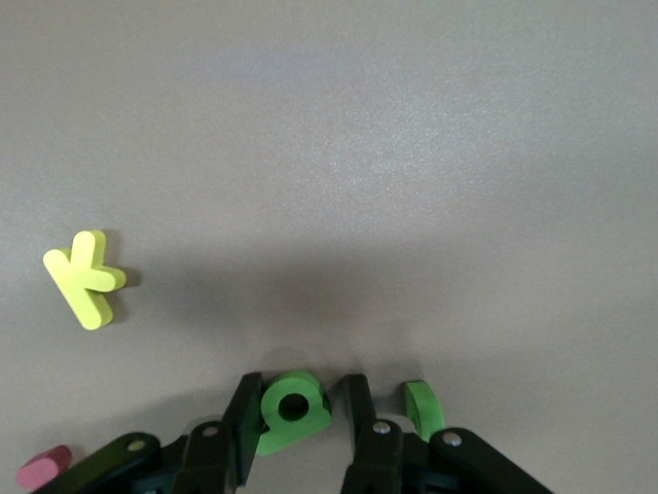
Compared to the surface at x=431, y=453, how much farther from the lens is the green holed letter located at x=293, y=412?
[A] 0.088 m
[B] 0.128 m
[C] 0.042 m
[D] 0.060 m
C
Compared to the surface at x=455, y=459, how much farther from the lens is the surface at x=443, y=402?
[A] 0.032 m
[B] 0.051 m
[C] 0.020 m
[D] 0.082 m
B
The surface at x=596, y=247 — depth?
[A] 0.145 m
[B] 0.236 m
A
